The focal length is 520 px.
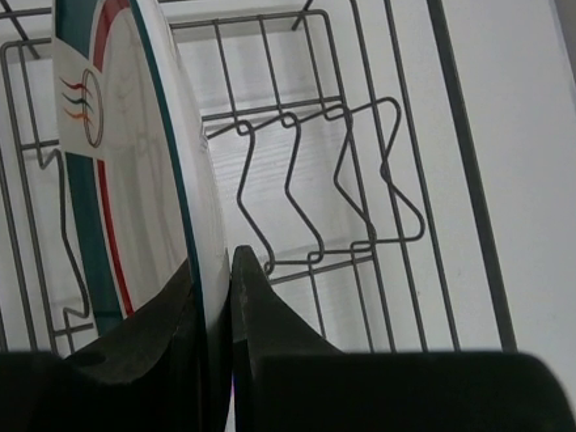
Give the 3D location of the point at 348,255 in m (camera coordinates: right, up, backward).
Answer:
(0.042, -0.027, -0.367)

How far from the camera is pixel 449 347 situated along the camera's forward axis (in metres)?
0.389

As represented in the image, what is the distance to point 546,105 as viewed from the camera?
1.402ft

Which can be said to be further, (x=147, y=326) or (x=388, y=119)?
(x=388, y=119)

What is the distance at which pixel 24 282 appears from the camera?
11.90 inches

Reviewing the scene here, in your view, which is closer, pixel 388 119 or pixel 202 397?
pixel 202 397

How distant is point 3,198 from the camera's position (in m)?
0.299

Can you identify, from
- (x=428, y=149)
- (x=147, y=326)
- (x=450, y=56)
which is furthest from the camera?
(x=428, y=149)

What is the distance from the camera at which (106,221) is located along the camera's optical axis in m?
0.199

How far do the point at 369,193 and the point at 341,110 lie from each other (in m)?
0.062

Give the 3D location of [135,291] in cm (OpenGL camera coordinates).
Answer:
(-5.7, -2.8, -19.1)

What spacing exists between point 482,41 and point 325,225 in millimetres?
198

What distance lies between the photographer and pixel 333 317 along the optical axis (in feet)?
1.186

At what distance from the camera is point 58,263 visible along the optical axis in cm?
30.9

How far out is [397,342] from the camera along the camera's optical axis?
0.375 metres

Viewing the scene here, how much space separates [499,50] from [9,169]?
0.370 metres

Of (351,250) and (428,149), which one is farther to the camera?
(428,149)

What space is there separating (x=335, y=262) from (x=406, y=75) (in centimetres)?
15.0

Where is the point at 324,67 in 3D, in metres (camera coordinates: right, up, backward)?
(0.025, 0.105, -0.364)

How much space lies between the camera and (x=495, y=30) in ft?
1.363

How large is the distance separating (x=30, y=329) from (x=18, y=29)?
180 millimetres

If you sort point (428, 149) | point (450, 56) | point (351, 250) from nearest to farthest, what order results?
point (450, 56)
point (351, 250)
point (428, 149)

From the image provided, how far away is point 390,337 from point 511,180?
157mm
